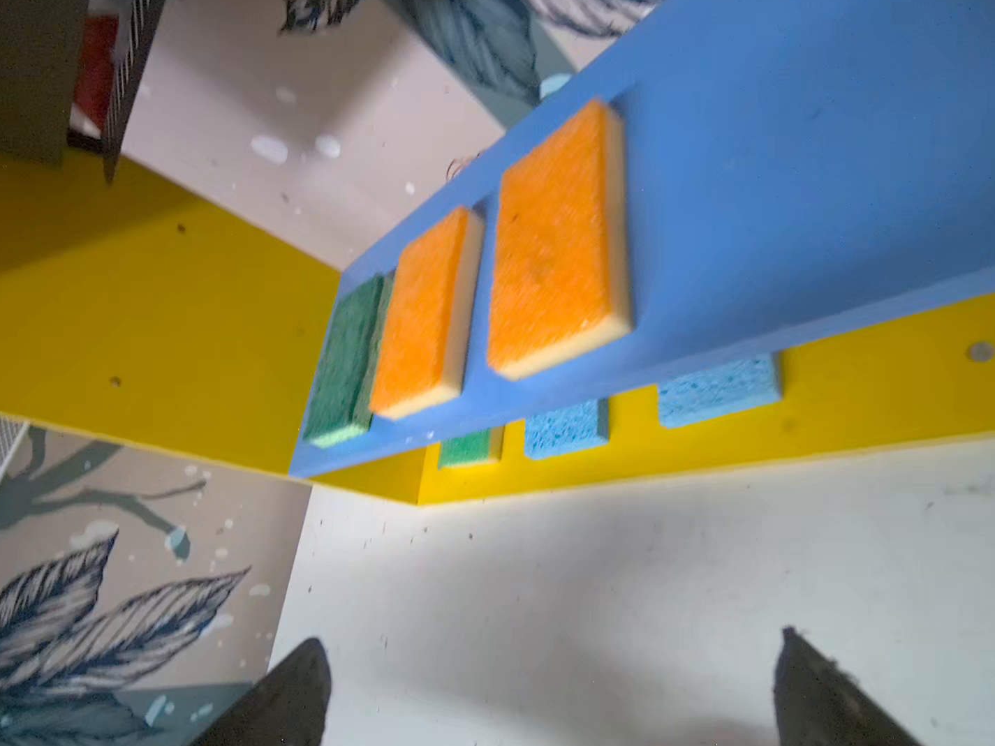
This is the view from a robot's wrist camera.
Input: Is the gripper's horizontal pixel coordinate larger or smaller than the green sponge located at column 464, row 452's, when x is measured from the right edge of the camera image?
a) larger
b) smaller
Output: b)
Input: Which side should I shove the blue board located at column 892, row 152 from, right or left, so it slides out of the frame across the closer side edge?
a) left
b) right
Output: a)
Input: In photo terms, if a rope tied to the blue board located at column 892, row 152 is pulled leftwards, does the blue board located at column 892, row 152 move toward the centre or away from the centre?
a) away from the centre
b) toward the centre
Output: b)
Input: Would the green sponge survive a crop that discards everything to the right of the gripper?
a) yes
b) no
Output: a)
